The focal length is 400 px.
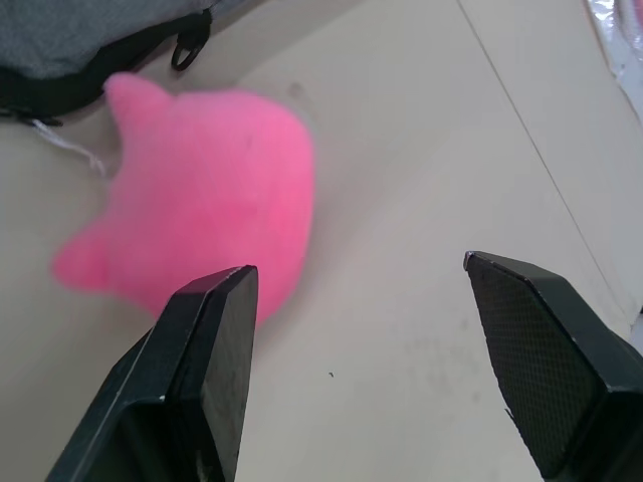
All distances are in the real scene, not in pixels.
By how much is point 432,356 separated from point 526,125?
21.5 cm

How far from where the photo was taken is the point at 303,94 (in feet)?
0.73

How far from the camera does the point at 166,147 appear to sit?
0.470 ft

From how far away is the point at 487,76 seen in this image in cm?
30.9

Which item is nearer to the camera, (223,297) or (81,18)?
(223,297)

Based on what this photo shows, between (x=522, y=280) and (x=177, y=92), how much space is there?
0.17 m

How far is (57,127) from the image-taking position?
0.16 meters

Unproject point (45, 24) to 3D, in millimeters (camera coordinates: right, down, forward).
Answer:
(-95, -74, 135)

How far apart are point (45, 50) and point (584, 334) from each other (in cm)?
17.7

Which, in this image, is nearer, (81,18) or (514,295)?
(514,295)

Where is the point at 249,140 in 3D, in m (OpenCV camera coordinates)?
(-0.028, -0.038, 0.152)

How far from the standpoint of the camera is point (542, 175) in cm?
34.3

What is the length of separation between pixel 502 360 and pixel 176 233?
0.11 meters

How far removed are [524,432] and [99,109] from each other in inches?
7.52

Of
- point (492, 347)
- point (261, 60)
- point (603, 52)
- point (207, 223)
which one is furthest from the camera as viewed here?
point (603, 52)

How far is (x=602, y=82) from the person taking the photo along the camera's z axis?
0.40m

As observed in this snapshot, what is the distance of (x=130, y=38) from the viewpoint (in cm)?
15.1

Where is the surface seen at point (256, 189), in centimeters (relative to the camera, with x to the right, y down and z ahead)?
(-2.4, -1.8, 14.7)

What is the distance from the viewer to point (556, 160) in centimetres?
35.4

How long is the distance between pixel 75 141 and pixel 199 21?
7.3cm

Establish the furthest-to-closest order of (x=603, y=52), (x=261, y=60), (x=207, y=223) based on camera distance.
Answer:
(x=603, y=52)
(x=261, y=60)
(x=207, y=223)

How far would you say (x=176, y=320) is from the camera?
67mm
